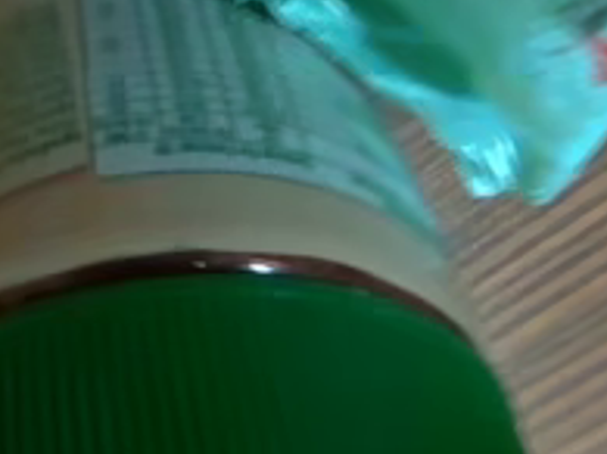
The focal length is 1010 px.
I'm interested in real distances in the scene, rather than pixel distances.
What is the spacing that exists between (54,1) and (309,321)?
50 millimetres

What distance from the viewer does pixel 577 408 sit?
221 mm

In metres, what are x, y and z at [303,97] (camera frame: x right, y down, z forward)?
(0.000, -0.013, 0.099)

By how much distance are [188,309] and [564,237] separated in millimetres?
120

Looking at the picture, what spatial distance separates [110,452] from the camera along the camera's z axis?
0.218ft

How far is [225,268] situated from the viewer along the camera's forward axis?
7.7cm

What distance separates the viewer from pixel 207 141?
0.289 feet

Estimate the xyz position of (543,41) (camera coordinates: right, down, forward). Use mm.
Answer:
(22, -18, 99)

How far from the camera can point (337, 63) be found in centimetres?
10.9

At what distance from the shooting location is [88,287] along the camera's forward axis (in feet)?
0.247

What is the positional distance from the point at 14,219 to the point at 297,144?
0.087ft

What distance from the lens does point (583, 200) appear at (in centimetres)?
17.6

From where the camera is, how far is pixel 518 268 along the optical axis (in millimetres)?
186

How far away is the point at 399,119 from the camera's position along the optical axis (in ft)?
0.508

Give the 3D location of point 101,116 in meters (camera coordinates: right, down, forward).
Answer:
(-0.018, -0.010, 0.089)
